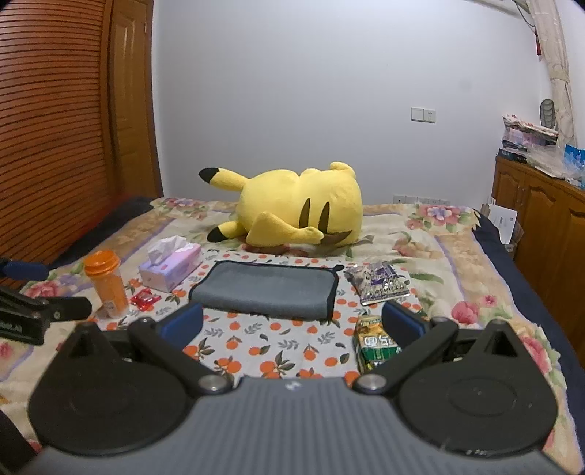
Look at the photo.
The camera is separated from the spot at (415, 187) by 1.74m.
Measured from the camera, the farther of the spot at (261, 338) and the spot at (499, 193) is the spot at (499, 193).
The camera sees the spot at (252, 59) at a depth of 1.56m.
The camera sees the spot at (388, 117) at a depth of 1.58m.
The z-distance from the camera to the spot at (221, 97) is 1.71m.
